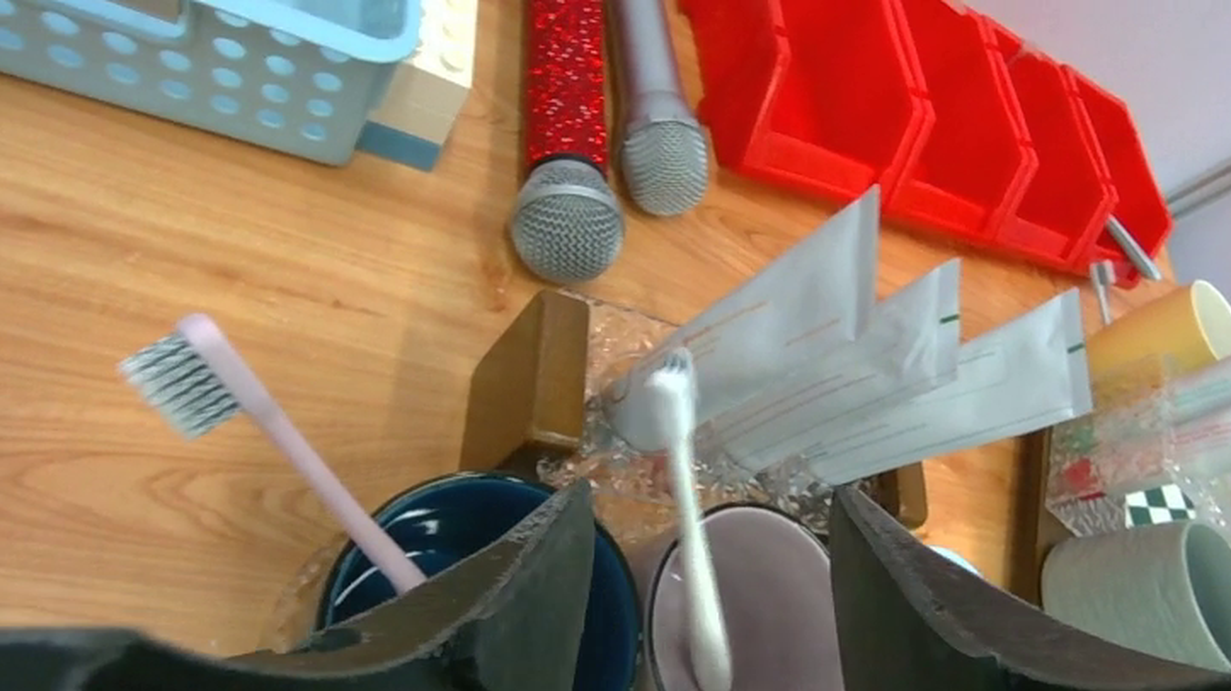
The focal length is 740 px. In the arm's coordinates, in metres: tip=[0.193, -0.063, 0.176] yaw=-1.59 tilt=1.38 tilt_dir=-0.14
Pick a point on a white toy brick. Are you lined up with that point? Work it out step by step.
White toy brick: pixel (421, 106)
Going straight down, the gripper lands at: (461, 623)
Gap right in the image ≈ -0.061 m
Gap up in the image ≈ 0.192 m
Image right, in the arm's axes = (cos(yaw), sin(yaw)) = (cos(-1.59), sin(-1.59)) = (-0.019, -1.000)
Image up, in the arm's axes = (-sin(yaw), cos(yaw)) = (1.000, -0.019)
Move = gap right * image right + gap up * image up = -0.061 * (-0.019, -1.000) + 0.192 * (1.000, -0.019) = (0.193, 0.057) m
Target = tip + move = (0.193, -0.063) + (0.193, 0.057) = (0.386, -0.006) m
Distance to move = sqrt(0.193^2 + 0.057^2) = 0.201 m
Lined up (within 0.02 m)? 0.201 >= 0.02, so no
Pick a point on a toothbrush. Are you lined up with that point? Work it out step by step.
Toothbrush: pixel (191, 375)
Going straight down, the gripper lands at: (461, 623)
Gap right in the image ≈ -0.092 m
Gap up in the image ≈ 0.014 m
Image right, in the arm's axes = (cos(yaw), sin(yaw)) = (cos(-1.59), sin(-1.59)) = (-0.019, -1.000)
Image up, in the arm's axes = (-sin(yaw), cos(yaw)) = (1.000, -0.019)
Move = gap right * image right + gap up * image up = -0.092 * (-0.019, -1.000) + 0.014 * (1.000, -0.019) = (0.016, 0.092) m
Target = tip + move = (0.193, -0.063) + (0.016, 0.092) = (0.209, 0.029) m
Distance to move = sqrt(0.016^2 + 0.092^2) = 0.093 m
Lined up (within 0.02 m)? 0.093 >= 0.02, so no
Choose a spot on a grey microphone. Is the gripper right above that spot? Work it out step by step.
Grey microphone: pixel (666, 154)
Going straight down, the gripper lands at: (461, 623)
Gap right in the image ≈ 0.053 m
Gap up in the image ≈ 0.229 m
Image right, in the arm's axes = (cos(yaw), sin(yaw)) = (cos(-1.59), sin(-1.59)) = (-0.019, -1.000)
Image up, in the arm's axes = (-sin(yaw), cos(yaw)) = (1.000, -0.019)
Move = gap right * image right + gap up * image up = 0.053 * (-0.019, -1.000) + 0.229 * (1.000, -0.019) = (0.228, -0.057) m
Target = tip + move = (0.193, -0.063) + (0.228, -0.057) = (0.421, -0.120) m
Distance to move = sqrt(0.228^2 + (-0.057)^2) = 0.235 m
Lined up (within 0.02 m)? 0.235 >= 0.02, so no
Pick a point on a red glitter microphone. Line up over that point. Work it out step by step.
Red glitter microphone: pixel (567, 225)
Going straight down, the gripper lands at: (461, 623)
Gap right in the image ≈ 0.006 m
Gap up in the image ≈ 0.160 m
Image right, in the arm's axes = (cos(yaw), sin(yaw)) = (cos(-1.59), sin(-1.59)) = (-0.019, -1.000)
Image up, in the arm's axes = (-sin(yaw), cos(yaw)) = (1.000, -0.019)
Move = gap right * image right + gap up * image up = 0.006 * (-0.019, -1.000) + 0.160 * (1.000, -0.019) = (0.160, -0.009) m
Target = tip + move = (0.193, -0.063) + (0.160, -0.009) = (0.353, -0.072) m
Distance to move = sqrt(0.160^2 + (-0.009)^2) = 0.160 m
Already lined up (within 0.02 m)? 0.160 >= 0.02, so no
